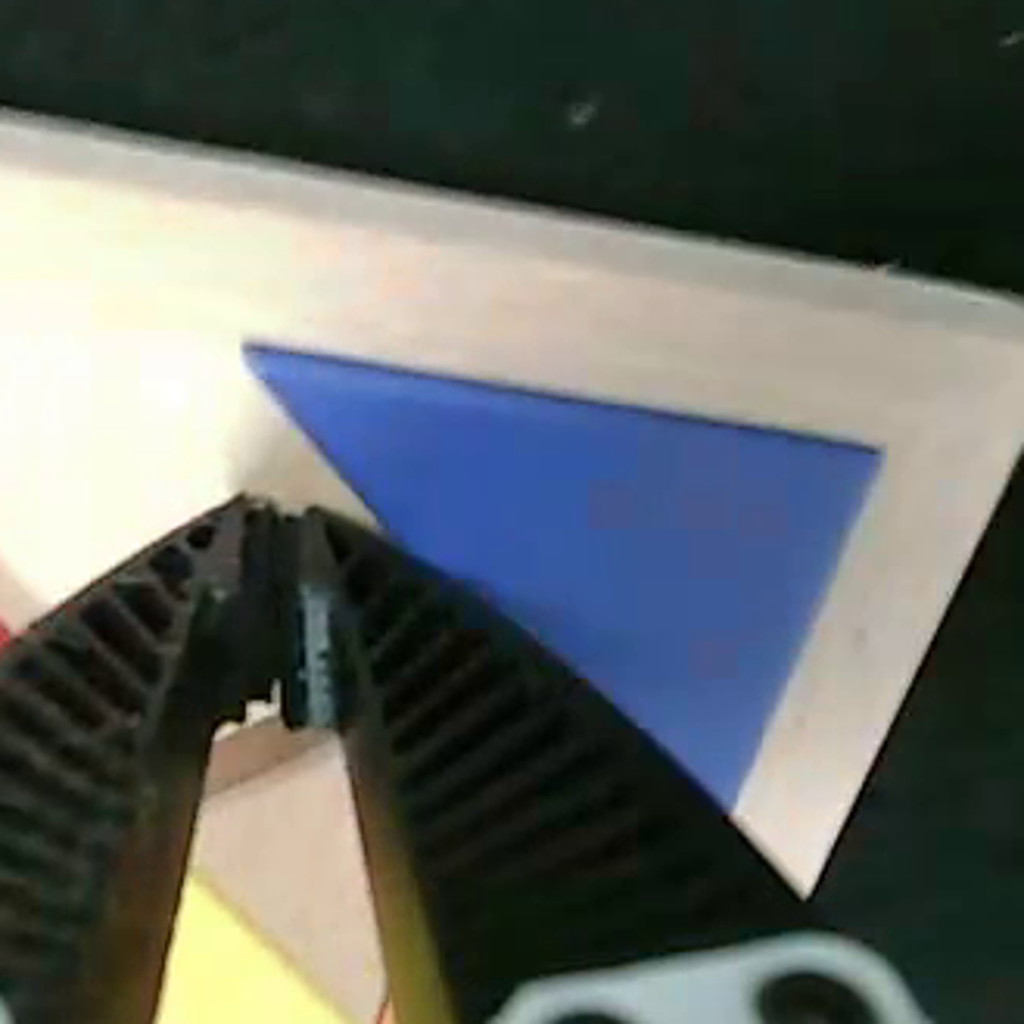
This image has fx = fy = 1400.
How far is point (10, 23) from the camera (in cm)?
10.5
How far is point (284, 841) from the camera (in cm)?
13.6
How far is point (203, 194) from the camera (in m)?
0.106
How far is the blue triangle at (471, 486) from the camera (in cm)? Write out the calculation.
Real span ≈ 5.0 cm
Endpoints: (281, 404), (807, 632)
Apparent span = √((807 − 281)² + (632 − 404)²) = 573 px
Depth = focal length × real span ÷ apparent span = 1400 × 5.0 ÷ 573 = 12.2 cm
